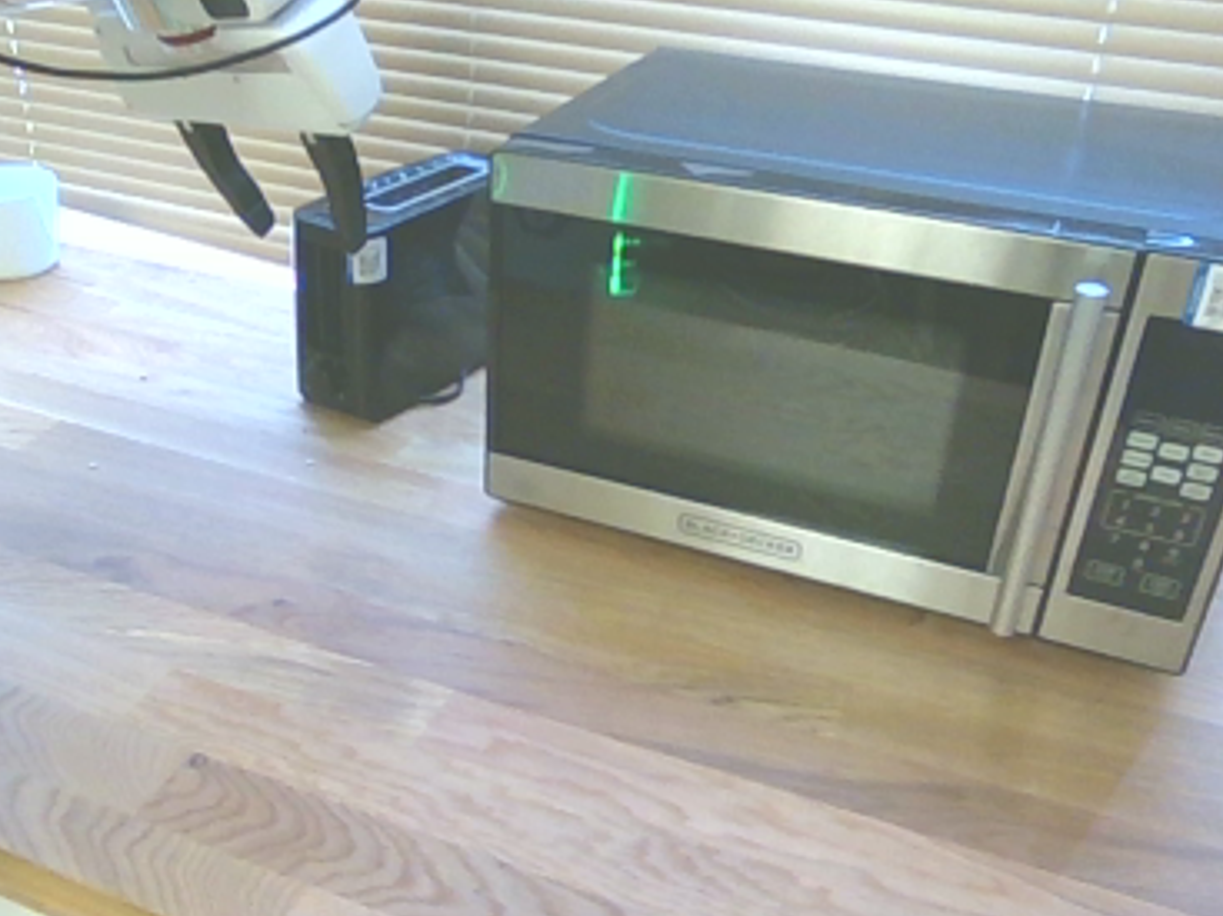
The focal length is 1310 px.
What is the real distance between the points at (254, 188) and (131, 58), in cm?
11.3
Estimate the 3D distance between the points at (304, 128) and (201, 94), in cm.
7.2
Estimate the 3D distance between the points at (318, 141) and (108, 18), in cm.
14.9
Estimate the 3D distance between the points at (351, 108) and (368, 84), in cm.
1.8
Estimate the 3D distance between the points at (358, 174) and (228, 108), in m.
0.087
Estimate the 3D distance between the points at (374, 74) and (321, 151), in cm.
6.6
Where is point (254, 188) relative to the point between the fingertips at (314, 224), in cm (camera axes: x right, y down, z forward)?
-4.0, -2.5, 0.4
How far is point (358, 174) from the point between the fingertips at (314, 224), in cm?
7.0
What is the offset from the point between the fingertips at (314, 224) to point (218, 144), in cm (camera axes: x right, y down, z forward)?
-5.8, -4.6, -2.8
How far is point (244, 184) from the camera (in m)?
0.861
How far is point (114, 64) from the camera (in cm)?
81.8
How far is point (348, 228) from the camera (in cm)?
82.5
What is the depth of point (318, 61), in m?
0.704
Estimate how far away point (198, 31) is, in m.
0.734
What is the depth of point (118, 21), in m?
0.782
